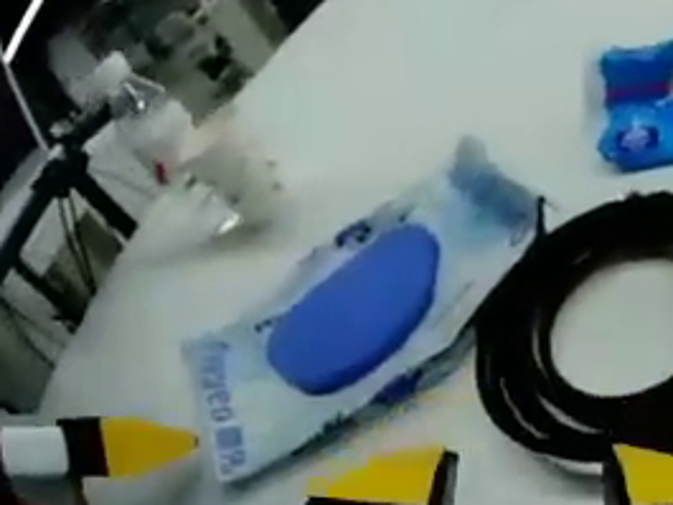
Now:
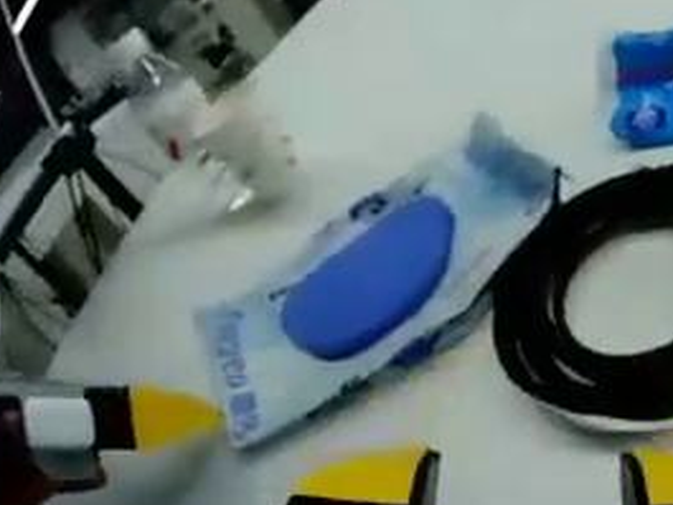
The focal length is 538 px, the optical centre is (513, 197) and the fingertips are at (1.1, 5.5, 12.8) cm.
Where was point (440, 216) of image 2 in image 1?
[425, 245]
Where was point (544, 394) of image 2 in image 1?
[529, 438]
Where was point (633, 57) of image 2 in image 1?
[622, 73]
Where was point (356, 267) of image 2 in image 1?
[342, 297]
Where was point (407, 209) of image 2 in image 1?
[392, 237]
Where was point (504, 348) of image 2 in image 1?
[487, 388]
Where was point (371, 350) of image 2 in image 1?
[356, 386]
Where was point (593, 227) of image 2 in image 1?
[580, 256]
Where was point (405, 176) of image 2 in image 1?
[390, 201]
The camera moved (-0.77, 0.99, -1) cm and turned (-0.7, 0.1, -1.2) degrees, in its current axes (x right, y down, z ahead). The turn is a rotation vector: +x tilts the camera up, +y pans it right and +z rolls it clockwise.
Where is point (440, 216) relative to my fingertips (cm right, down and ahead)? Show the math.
Same point in image 1: (425, 245)
Lens distortion: small
Corrected for the turn = (425, 245) rotated by (0.7, -0.1, 1.2) degrees = (423, 237)
Parallax in y = 237 - 216 = 21 px
Pixels from centre = 237 - 197 = 40 px
Depth = (focal length · move down - pixels from centre · move ahead) / parallax = (538 · 0.99 - 40 · (-1)) / 21 = (532.62 - (-40)) / 21 = 572.62 / 21 = 27.3 cm
Right of the camera = (x - centre x) · depth / focal length = (440 - 513) · 27.3 / 538 = -3.7 cm
Down from the camera = (y - centre y) · depth / focal length = (216 - 197) · 27.3 / 538 = 1.0 cm
Offset = (right, down, depth) - fingertips = (-3.7, 1.0, 27.3) - (1.1, 5.5, 12.8) = (-4.8, -4.5, 14.5) cm
Between the fingers? no
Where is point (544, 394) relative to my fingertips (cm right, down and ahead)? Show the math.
Same point in image 1: (529, 438)
Lens distortion: too large to triangulate
Depth ≈ 17.9 cm
Right of the camera ≈ 1.1 cm
Down from the camera ≈ 6.9 cm
Offset = (right, down, depth) - fingertips = (1.1, 6.9, 17.9) - (1.1, 5.5, 12.8) = (0.0, 1.4, 5.1) cm
Between the fingers? no
